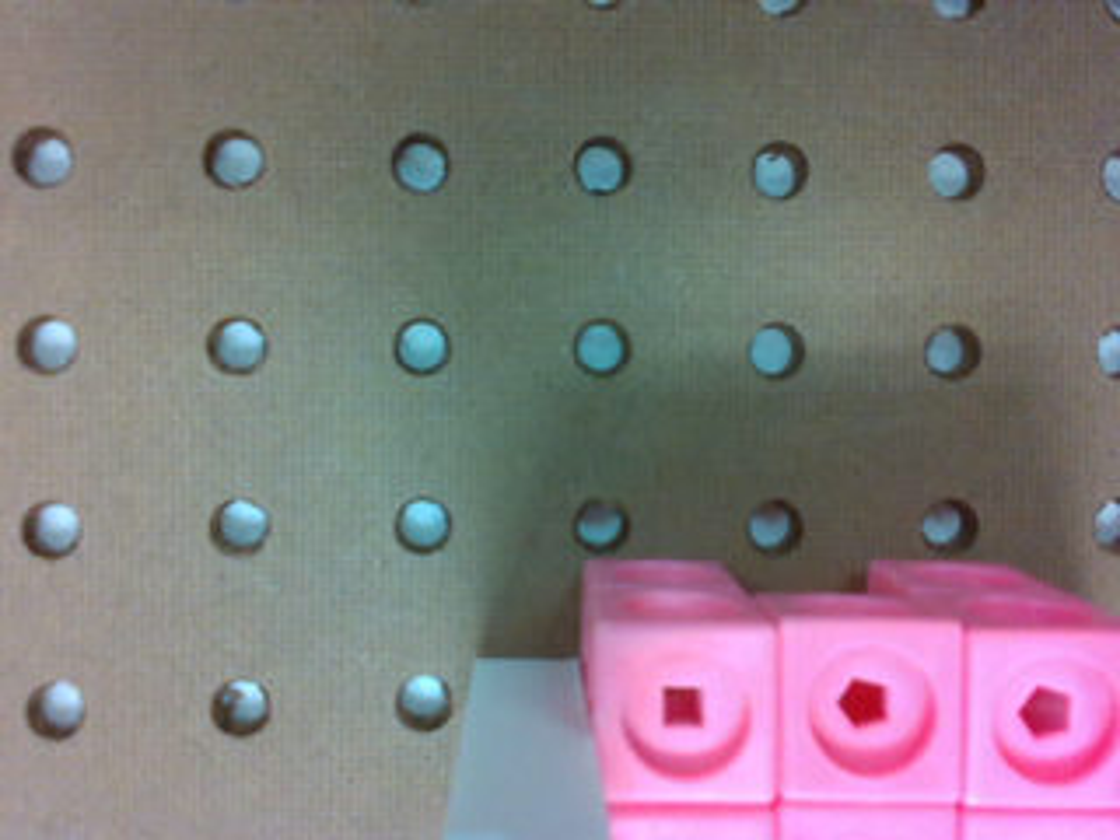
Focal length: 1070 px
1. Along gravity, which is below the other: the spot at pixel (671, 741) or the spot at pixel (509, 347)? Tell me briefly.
The one that's lower is the spot at pixel (509, 347).
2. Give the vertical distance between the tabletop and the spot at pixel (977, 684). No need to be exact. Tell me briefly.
Measured up from the tabletop, the spot at pixel (977, 684) is at 5 centimetres.
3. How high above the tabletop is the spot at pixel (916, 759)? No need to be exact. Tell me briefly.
Measured up from the tabletop, the spot at pixel (916, 759) is at 5 centimetres.
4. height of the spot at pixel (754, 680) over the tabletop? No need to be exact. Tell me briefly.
Relative to the tabletop, the height of the spot at pixel (754, 680) is 5 centimetres.
